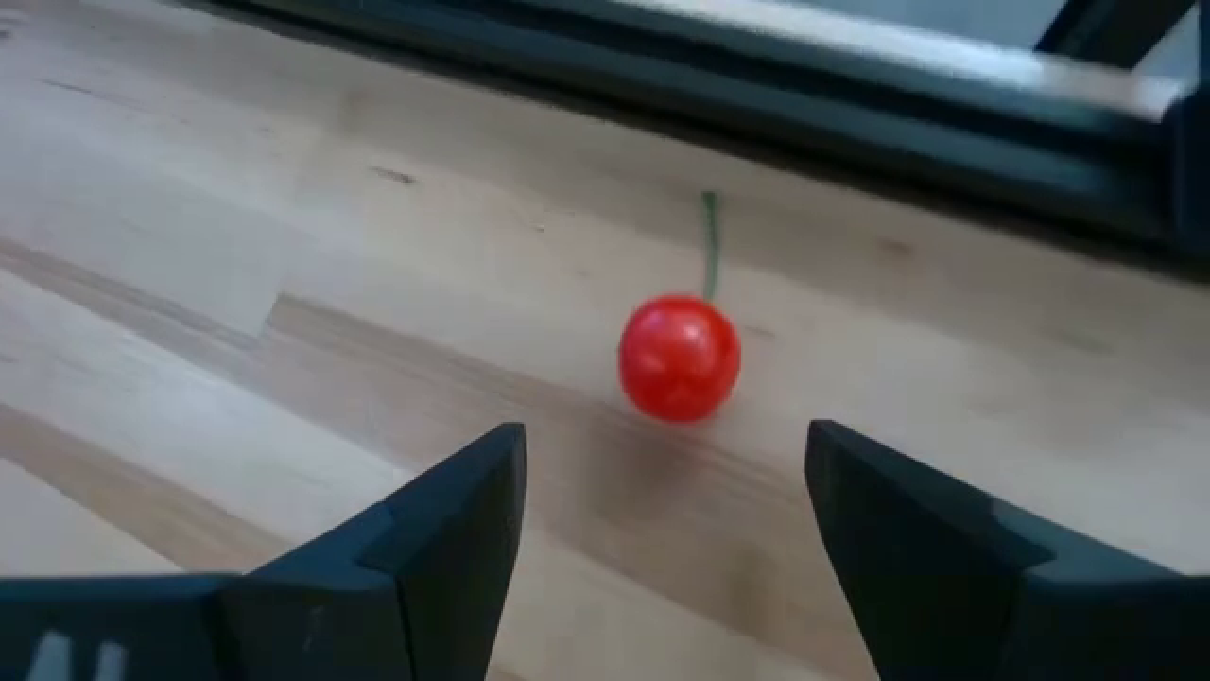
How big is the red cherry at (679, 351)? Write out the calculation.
Physical span ≈ 2.5 cm
Opposite edges: (679, 296), (679, 422)
Span in pixels = 422 − 296 = 126 px
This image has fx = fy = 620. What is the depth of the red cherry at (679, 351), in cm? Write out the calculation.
Depth = focal length × physical span ÷ span in pixels = 620 × 2.5 ÷ 126 = 12.3 cm
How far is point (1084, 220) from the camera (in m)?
0.12
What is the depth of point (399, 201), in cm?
16.1
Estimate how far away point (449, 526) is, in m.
0.07
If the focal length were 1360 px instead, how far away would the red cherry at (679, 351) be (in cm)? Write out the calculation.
Depth = focal length × physical span ÷ span in pixels = 1360 × 2.5 ÷ 126 = 27.0 cm
